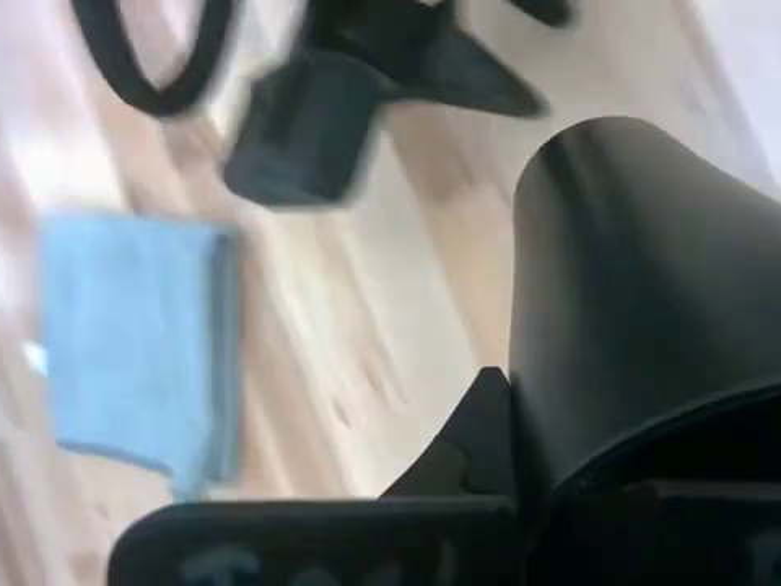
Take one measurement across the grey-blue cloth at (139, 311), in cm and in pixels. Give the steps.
Actual size ≈ 14.5 cm
Opposite edges: (139, 218), (139, 464)
Size in pixels = 464 − 218 = 246 px
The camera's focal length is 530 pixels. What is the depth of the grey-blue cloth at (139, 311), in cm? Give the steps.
Distance = focal length × actual size ÷ size in pixels = 530 × 14.5 ÷ 246 = 31.2 cm
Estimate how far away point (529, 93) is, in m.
0.194
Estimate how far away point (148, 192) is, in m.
0.310
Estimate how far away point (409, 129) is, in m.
0.244
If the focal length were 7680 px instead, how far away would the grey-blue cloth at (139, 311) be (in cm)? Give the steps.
Distance = focal length × actual size ÷ size in pixels = 7680 × 14.5 ÷ 246 = 452.7 cm
